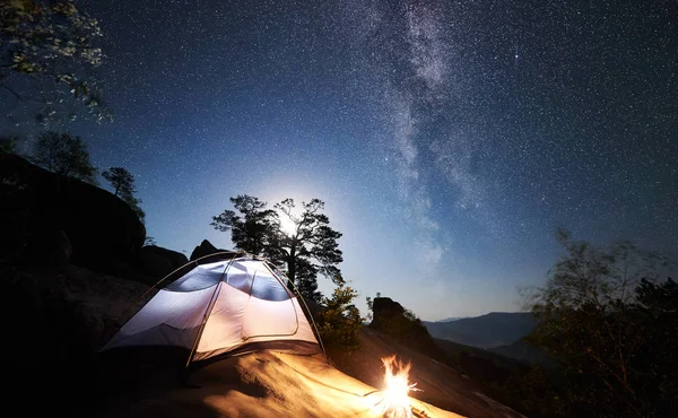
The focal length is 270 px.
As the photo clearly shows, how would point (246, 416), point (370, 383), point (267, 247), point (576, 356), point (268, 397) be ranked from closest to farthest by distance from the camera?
point (246, 416)
point (268, 397)
point (370, 383)
point (576, 356)
point (267, 247)

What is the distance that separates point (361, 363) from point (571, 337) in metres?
11.2

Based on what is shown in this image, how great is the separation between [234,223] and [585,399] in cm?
2871

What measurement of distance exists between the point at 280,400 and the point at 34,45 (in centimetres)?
963

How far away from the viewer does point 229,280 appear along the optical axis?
6895 mm

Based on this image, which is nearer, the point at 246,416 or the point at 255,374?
the point at 246,416

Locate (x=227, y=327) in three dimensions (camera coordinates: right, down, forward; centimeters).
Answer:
(-258, 273, 617)

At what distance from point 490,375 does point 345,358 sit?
32945mm

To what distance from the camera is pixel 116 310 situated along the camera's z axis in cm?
1175

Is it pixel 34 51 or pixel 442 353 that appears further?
pixel 442 353

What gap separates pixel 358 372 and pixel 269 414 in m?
6.26

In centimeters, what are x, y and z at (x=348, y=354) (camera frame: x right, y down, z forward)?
(37, 561, 1030)

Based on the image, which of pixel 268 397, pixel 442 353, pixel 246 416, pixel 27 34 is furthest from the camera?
pixel 442 353

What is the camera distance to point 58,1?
6.40 metres

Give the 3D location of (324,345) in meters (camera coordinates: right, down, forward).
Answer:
(-0.53, 5.12, 10.03)

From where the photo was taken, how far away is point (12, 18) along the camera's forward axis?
5.68 metres

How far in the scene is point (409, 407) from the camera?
611 cm

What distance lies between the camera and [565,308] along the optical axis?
46.4 feet

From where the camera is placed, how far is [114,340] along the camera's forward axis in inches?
227

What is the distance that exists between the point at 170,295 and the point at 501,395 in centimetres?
2465

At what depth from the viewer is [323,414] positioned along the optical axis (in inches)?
209

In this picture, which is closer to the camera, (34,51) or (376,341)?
(34,51)

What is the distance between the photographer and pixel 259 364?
597 centimetres
